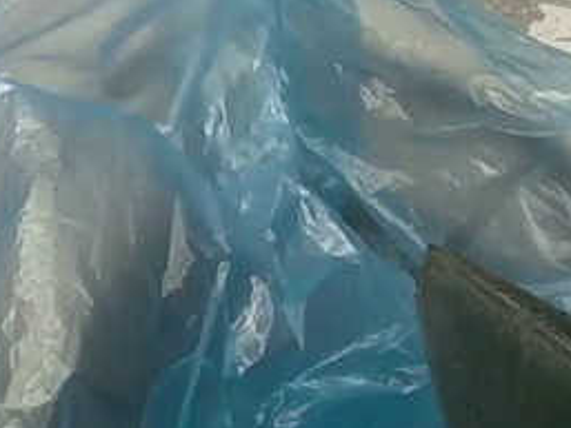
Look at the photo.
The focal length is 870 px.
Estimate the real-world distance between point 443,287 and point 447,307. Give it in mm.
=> Around 3 millimetres.
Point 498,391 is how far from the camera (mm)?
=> Around 118 millimetres.
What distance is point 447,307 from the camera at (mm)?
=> Around 139 millimetres.
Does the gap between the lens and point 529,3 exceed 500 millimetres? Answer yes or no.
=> Yes.
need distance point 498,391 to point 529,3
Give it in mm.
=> Around 714 millimetres.
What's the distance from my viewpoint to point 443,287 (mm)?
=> Around 140 millimetres.
